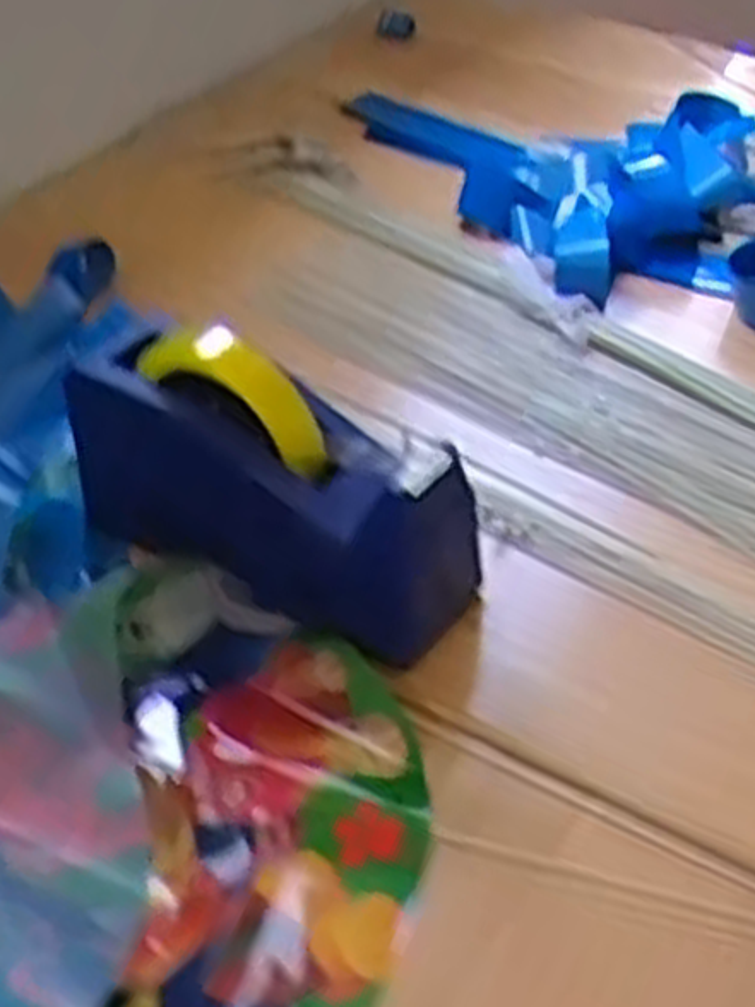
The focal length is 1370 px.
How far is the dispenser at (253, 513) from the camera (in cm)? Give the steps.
Endpoints: (63, 385), (480, 580)
Real size ≈ 22.0 cm
Apparent size = sqrt((480 - 63)^2 + (580 - 385)^2) = 460 px
Depth = focal length * real size / apparent size = 1370 * 22.0 / 460 = 65.5 cm
